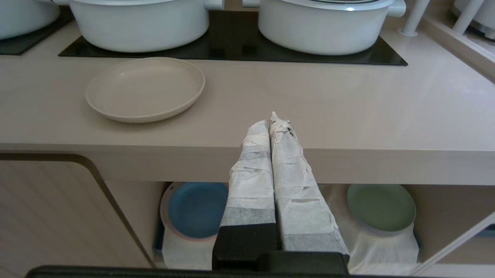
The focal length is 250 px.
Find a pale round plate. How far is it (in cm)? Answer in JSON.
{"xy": [148, 88], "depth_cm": 45.2}
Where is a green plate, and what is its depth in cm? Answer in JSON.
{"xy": [382, 205], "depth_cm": 73.8}
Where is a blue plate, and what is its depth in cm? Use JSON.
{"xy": [198, 200], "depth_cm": 74.9}
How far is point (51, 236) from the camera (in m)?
0.53
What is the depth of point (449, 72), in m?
0.53
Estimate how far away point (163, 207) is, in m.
0.72
